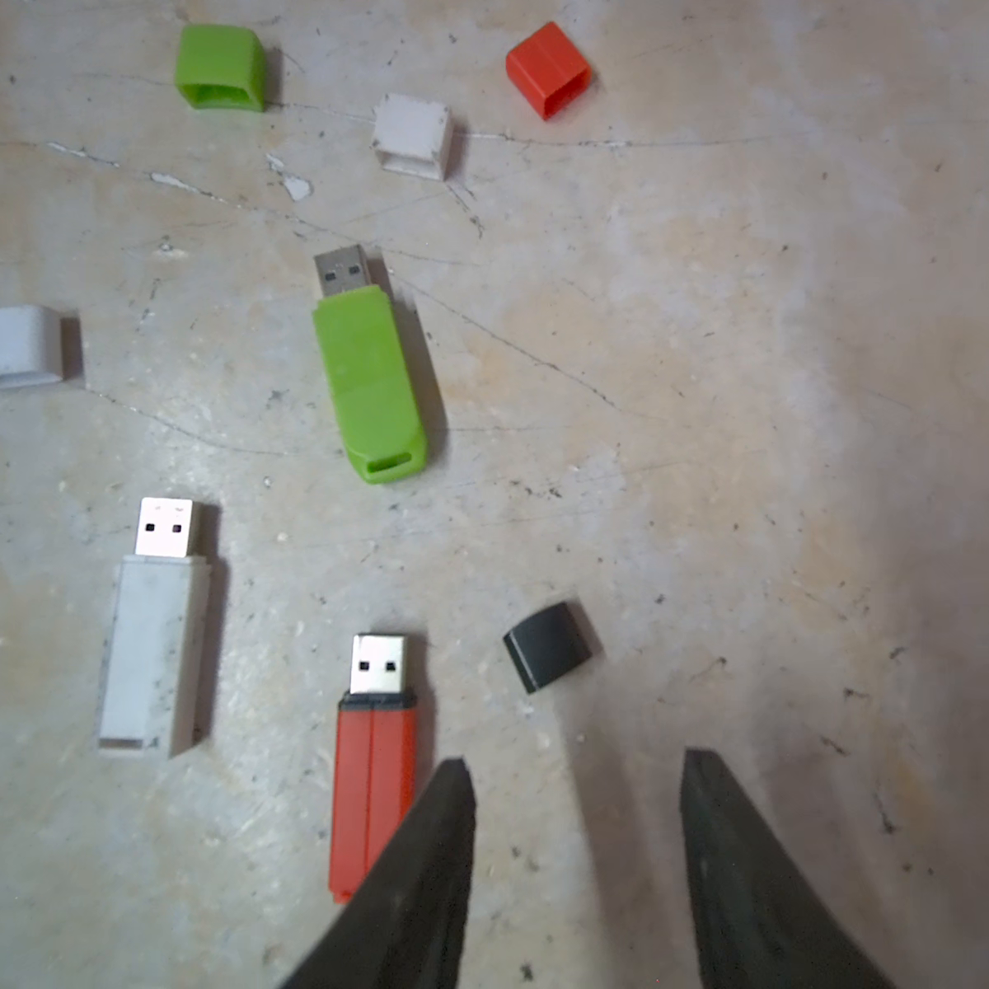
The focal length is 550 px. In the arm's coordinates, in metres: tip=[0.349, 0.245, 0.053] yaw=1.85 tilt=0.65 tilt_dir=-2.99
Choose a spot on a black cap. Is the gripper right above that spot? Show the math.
Black cap: pixel (548, 644)
Spot straight below the gripper: (559, 743)
Error right in the image ≈ -0.004 m
Error up in the image ≈ 0.022 m
Image right, in the arm's axes = (cos(yaw), sin(yaw)) = (cos(1.85), sin(1.85)) = (-0.276, 0.961)
Image up, in the arm's axes = (-sin(yaw), cos(yaw)) = (-0.961, -0.276)
Move = error right × image right + error up × image up = -0.004 × (-0.276, 0.961) + 0.022 × (-0.961, -0.276) = (-0.020, -0.010) m
Target = tip + move = (0.349, 0.245) + (-0.020, -0.010) = (0.329, 0.235) m
Length of the move = √((-0.020)² + (-0.010)²) = 0.022 m
Lined up (within 0.02 m)? 0.022 ≥ 0.02, so no
